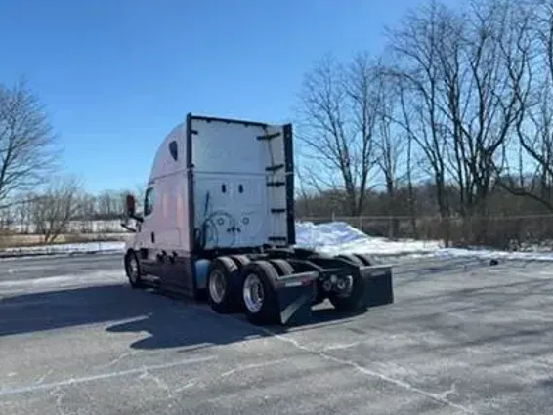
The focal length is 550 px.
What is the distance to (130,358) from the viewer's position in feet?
21.1

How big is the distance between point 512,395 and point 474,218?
73.2 ft

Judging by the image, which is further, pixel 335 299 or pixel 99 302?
pixel 99 302

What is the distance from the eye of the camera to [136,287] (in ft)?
45.0

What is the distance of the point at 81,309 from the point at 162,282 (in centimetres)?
202

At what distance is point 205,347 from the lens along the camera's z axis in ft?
22.9

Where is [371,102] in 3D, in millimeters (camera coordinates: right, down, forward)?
(8419, -9323, 49104)

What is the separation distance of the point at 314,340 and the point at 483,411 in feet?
10.0

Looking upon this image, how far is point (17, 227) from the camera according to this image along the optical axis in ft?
158

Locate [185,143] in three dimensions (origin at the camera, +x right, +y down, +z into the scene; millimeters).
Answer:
(-1750, -1234, 10611)

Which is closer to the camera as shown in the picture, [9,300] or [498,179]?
[9,300]

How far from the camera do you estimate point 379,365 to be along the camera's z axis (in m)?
5.85

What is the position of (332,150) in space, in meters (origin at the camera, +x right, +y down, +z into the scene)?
(5.24, -5.28, 51.76)

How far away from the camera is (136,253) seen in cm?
1363

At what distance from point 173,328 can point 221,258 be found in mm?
1822

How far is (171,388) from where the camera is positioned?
5.22 m

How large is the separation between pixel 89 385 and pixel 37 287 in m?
9.80

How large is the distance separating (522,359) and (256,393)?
9.77 ft

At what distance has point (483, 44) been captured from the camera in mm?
36111

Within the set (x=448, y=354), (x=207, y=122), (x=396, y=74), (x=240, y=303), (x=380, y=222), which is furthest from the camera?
(x=396, y=74)

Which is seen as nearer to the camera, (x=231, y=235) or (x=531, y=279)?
(x=231, y=235)

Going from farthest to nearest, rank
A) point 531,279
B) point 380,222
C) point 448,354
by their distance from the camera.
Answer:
point 380,222 > point 531,279 > point 448,354

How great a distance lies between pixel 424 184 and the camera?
46524 mm
